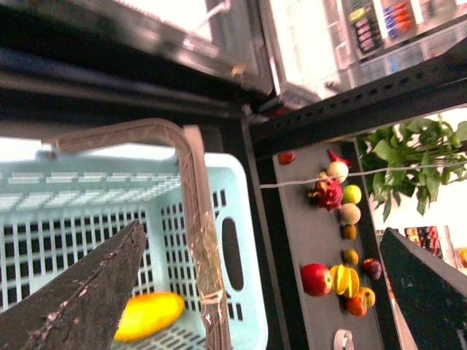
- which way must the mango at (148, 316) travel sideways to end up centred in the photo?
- Right
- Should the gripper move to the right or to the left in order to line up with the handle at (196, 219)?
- Left
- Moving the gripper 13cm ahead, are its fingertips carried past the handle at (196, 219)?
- Yes
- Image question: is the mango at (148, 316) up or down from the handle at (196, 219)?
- Down
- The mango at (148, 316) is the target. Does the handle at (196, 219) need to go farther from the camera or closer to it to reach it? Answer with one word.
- Farther
